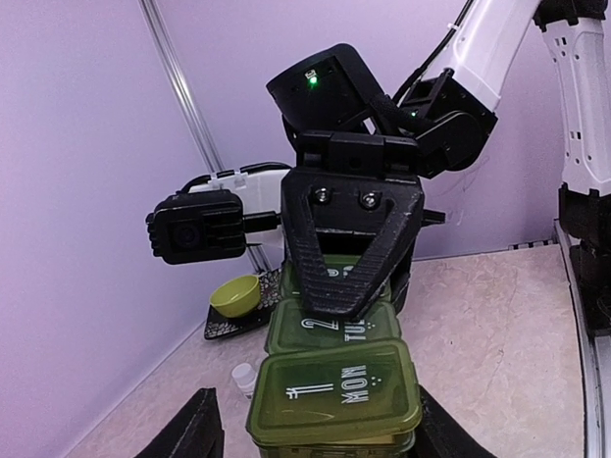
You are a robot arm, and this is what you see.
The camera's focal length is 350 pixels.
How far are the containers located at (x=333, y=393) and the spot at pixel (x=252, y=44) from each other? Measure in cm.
74.9 centimetres.
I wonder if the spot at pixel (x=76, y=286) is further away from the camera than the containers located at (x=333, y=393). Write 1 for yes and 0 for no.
1
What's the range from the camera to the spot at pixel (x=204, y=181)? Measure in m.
0.200 metres.
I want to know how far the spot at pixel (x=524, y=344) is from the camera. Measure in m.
0.342 metres.
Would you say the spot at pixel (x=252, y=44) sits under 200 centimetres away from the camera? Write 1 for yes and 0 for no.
1
